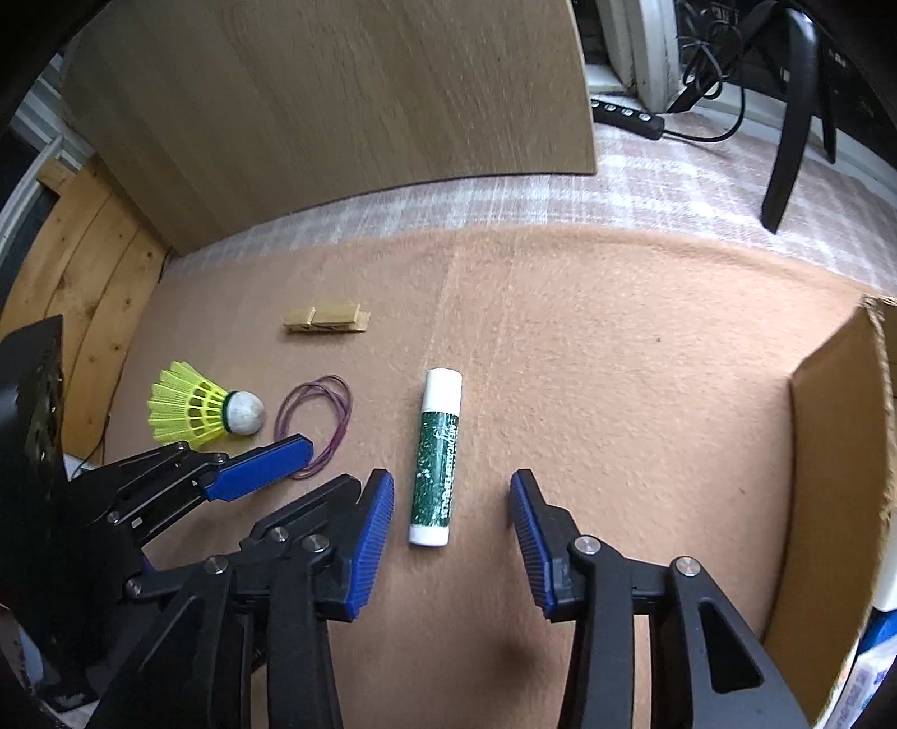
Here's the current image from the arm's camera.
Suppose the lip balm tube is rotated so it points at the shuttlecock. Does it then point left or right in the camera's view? Left.
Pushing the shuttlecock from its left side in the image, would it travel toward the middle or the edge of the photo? The middle.
